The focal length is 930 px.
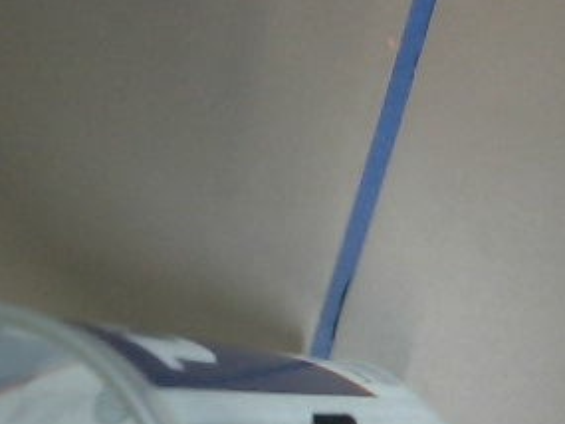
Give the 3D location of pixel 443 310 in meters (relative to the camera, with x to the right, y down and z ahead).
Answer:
(0.060, 0.037, 0.355)

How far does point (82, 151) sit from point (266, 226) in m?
0.070

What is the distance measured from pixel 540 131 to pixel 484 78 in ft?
0.126

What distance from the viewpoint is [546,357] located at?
398mm

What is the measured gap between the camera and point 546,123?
0.359 metres

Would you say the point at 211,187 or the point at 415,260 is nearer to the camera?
the point at 211,187

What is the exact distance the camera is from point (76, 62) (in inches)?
9.75

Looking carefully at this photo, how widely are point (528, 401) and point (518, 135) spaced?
119mm

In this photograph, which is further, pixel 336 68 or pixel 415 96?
pixel 415 96

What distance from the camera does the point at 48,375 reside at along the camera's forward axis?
201 millimetres

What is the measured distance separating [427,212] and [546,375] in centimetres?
11.2

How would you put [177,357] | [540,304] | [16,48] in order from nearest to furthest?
1. [177,357]
2. [16,48]
3. [540,304]

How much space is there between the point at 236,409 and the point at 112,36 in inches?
5.07

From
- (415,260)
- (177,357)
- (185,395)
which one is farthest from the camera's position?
(415,260)

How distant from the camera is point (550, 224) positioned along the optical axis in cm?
37.7

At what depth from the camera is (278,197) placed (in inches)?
11.73

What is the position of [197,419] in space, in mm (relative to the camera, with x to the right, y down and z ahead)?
(-14, 34, 148)

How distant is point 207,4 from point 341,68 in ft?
0.175

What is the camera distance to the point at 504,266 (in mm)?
368

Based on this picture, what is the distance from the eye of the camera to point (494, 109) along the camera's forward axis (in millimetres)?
342

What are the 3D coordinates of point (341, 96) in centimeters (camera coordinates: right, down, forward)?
(1.9, -3.7, 30.1)

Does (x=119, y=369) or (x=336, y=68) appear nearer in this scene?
(x=119, y=369)

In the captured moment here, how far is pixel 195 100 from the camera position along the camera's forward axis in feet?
0.891
